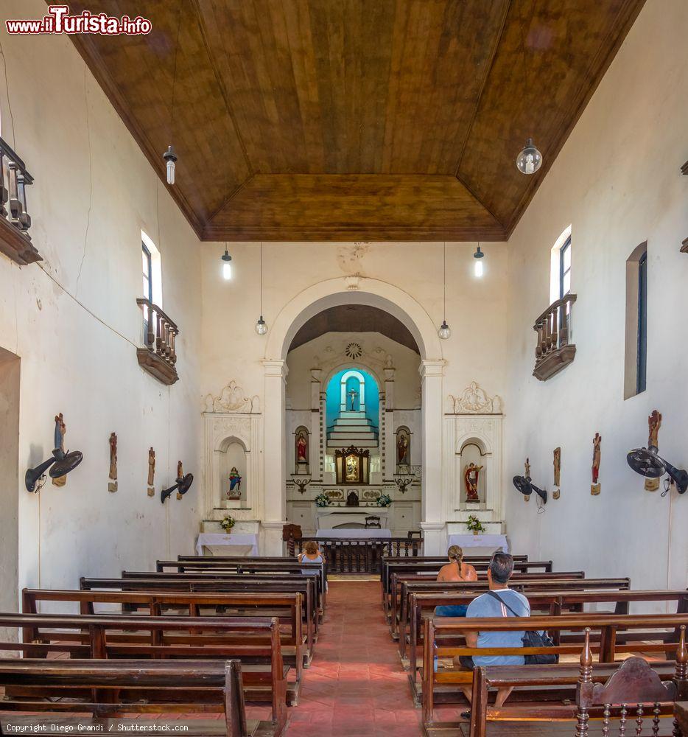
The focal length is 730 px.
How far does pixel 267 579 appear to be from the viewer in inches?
328

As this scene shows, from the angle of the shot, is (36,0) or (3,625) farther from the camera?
(36,0)

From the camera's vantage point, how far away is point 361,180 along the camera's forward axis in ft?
49.9

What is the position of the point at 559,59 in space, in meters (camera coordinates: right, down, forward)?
(3.03, -4.34, 10.24)

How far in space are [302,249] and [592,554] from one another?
9.52 m

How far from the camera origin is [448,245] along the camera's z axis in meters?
16.4

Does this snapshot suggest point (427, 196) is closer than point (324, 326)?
Yes

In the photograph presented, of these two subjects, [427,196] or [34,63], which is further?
[427,196]

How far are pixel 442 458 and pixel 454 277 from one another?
4053 mm

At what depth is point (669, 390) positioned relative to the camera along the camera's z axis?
745 cm

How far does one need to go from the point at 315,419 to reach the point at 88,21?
17319 millimetres

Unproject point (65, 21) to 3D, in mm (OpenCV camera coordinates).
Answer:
(-3172, -3952, 8289)

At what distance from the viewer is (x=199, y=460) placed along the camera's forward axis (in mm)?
15797

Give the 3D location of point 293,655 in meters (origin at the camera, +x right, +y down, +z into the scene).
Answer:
(-0.44, 2.49, 6.32)

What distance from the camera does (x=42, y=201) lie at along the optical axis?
794 cm

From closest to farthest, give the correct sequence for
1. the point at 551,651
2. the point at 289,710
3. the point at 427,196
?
the point at 551,651
the point at 289,710
the point at 427,196

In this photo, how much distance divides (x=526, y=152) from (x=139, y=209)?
21.5 feet

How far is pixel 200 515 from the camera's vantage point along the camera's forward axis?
15.8 m

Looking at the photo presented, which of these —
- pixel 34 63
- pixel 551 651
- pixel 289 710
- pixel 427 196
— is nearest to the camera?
pixel 551 651

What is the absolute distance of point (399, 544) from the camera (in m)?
15.4

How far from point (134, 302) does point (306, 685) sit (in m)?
6.55

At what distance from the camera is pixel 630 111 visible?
8.83 m

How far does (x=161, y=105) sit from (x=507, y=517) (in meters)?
10.5
